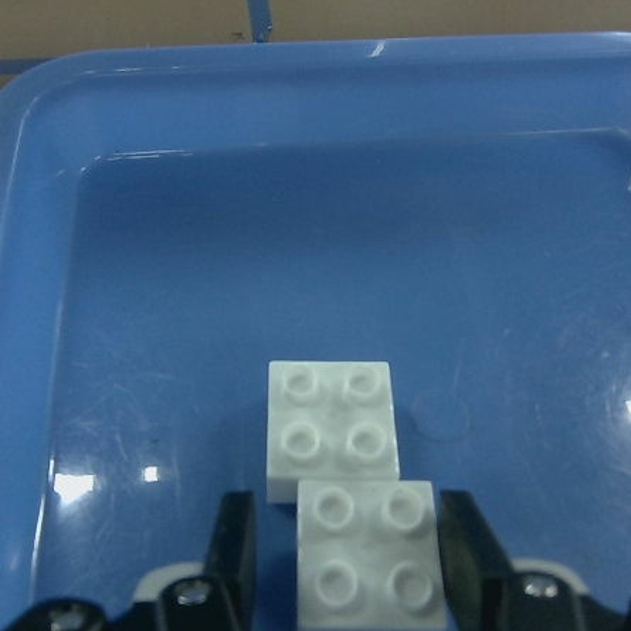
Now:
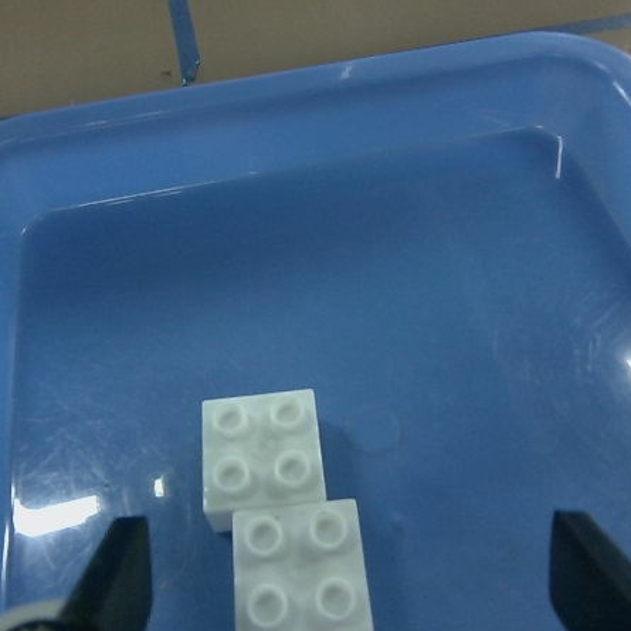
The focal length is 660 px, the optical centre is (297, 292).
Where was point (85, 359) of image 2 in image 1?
[139, 309]
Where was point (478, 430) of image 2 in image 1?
[552, 428]
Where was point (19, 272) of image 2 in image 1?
[74, 213]
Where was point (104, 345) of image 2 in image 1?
[159, 296]
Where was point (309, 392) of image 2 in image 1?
[385, 365]
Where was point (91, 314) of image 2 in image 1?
[147, 263]
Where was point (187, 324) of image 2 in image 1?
[249, 285]
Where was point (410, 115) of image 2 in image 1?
[494, 102]
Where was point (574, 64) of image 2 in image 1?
out of view
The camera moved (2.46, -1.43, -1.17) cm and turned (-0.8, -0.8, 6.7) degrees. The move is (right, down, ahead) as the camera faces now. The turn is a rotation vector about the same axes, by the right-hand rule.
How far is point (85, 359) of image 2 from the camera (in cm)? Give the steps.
Match in image 1: (139, 309)
Lens distortion: small
With the camera's turn undone = (139, 309) rotated by (0.8, 0.8, -6.7) degrees = (151, 317)
Disparity in x = 151 − 85 = 66 px
Pixels from centre = 151 − 297 = -146 px
Depth = (focal length × move right − pixels from centre × move ahead) / disparity = (660 × 2.46 − (-146) × (-1.17)) / 66 = (1623.6 − 170.82) / 66 = 1452.78 / 66 = 22.0 cm
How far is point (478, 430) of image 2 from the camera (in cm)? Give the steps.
Match in image 1: (552, 428)
Lens distortion: small
With the camera's turn undone = (552, 428) rotated by (0.8, 0.8, -6.7) degrees = (576, 388)
Disparity in x = 576 − 478 = 98 px
Pixels from centre = 576 − 297 = 279 px
Depth = (focal length × move right − pixels from centre × move ahead) / disparity = (660 × 2.46 − 279 × (-1.17)) / 98 = (1623.6 − (-326.43)) / 98 = 1950.03 / 98 = 19.9 cm
